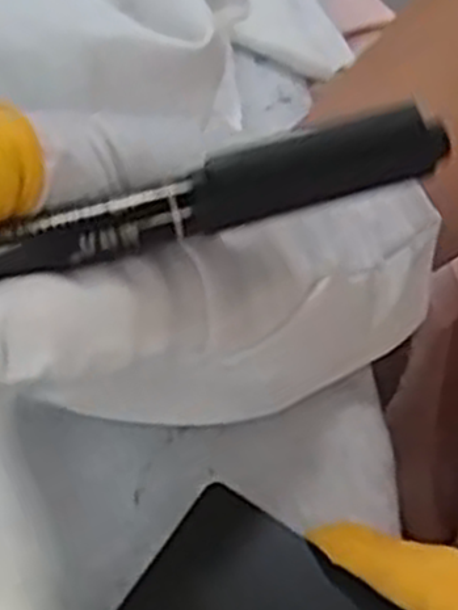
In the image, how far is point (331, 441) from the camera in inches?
10.10

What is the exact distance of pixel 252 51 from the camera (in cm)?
35.8

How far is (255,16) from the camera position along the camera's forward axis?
0.369m

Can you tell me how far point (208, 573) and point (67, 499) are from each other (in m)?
0.038

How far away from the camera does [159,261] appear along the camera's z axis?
18.1 cm

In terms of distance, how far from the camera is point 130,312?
178mm

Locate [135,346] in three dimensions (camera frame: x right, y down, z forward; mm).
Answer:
(-16, 7, 178)

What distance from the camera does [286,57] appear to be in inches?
14.21

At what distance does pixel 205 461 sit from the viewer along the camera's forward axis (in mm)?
250

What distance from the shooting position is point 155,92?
0.302 metres

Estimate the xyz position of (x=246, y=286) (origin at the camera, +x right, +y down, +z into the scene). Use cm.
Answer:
(0.3, -0.3, 19.1)

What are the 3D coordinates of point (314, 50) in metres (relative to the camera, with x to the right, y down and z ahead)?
(0.029, -0.089, 0.366)

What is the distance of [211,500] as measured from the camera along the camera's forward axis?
0.232 meters
